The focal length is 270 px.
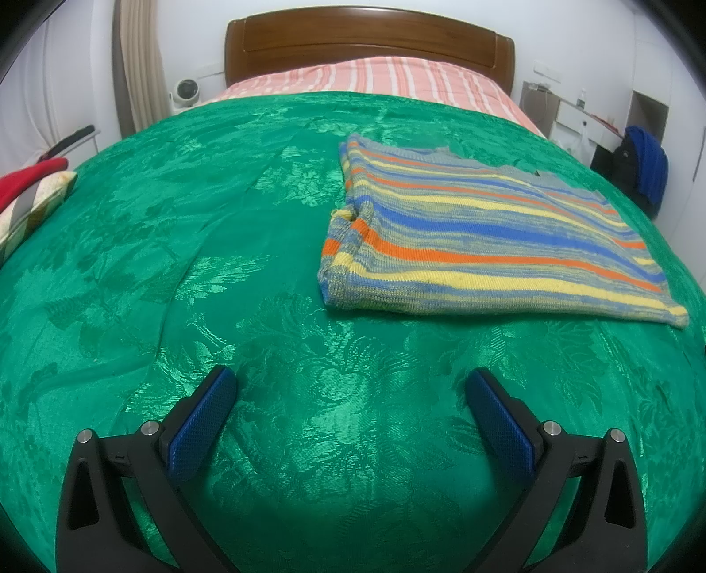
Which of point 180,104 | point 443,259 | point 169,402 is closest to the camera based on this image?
point 169,402

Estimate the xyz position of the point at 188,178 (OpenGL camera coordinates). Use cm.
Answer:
(-17.3, 11.4, -23.5)

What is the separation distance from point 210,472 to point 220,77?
2252 mm

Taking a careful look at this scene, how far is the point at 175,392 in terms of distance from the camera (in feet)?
0.296

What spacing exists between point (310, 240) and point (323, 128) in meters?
0.277

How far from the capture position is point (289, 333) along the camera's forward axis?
0.381 feet

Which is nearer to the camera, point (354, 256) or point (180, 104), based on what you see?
point (354, 256)

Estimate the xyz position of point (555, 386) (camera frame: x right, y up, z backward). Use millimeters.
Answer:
(94, -46, -96)

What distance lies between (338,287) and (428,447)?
0.074 m

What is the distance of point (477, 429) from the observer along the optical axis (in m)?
0.088

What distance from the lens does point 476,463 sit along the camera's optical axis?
0.256 feet

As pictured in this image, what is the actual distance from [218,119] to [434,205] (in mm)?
564

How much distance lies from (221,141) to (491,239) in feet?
1.202

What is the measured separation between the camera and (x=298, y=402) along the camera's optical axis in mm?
95

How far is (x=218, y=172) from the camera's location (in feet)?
0.789

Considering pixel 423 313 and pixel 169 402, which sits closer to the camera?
pixel 169 402

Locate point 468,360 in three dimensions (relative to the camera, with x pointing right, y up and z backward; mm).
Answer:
(50, -32, -109)

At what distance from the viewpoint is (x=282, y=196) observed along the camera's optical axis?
201 millimetres

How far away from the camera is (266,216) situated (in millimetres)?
180

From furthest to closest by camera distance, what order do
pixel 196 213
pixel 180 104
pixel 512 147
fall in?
pixel 180 104, pixel 512 147, pixel 196 213

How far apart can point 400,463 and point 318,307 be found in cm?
7.7

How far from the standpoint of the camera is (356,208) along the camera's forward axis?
0.528 feet

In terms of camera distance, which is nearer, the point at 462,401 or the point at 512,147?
the point at 462,401
